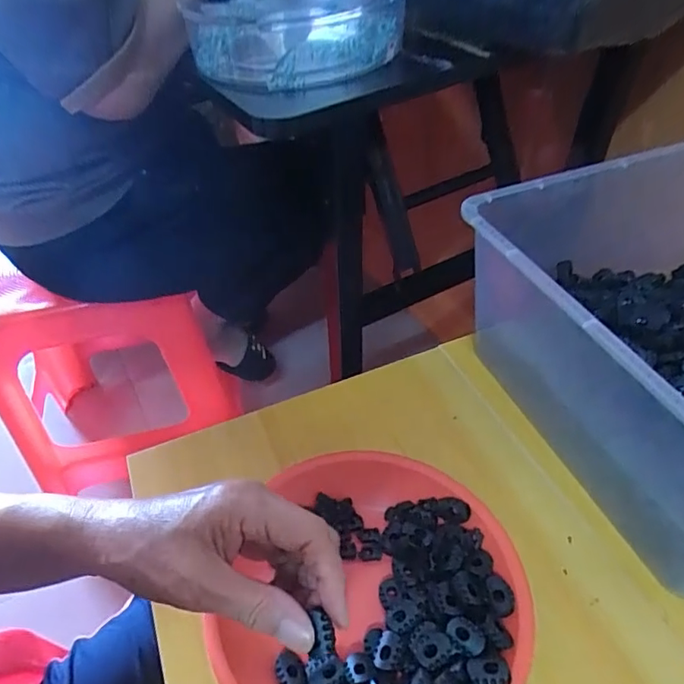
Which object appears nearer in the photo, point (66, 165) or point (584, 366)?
point (584, 366)

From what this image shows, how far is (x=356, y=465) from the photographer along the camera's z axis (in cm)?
38.9

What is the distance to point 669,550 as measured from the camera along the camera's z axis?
332mm

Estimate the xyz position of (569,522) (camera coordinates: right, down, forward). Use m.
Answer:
(0.160, 0.128, 0.380)

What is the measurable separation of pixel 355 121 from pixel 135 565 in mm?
388

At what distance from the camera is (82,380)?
1130 millimetres

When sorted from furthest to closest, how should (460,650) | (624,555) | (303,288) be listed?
(303,288)
(624,555)
(460,650)

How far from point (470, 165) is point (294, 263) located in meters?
0.274

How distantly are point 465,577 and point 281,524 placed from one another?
0.457 ft

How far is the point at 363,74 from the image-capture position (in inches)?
17.98

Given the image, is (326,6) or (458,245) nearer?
(326,6)

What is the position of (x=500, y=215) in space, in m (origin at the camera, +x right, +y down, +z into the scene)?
(0.126, -0.101, 0.439)

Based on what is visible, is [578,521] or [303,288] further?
[303,288]

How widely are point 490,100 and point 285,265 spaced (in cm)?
35.2

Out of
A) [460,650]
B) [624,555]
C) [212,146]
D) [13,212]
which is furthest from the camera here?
[13,212]

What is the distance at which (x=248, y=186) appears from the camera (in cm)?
59.7

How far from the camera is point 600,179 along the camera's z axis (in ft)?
1.464

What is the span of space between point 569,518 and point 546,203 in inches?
9.67

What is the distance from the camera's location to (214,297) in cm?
84.5

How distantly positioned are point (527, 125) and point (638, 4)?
1.373 ft

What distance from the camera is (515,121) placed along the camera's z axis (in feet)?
2.797

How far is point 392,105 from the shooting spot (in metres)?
0.467

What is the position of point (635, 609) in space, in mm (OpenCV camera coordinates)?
(183, 168, 336)
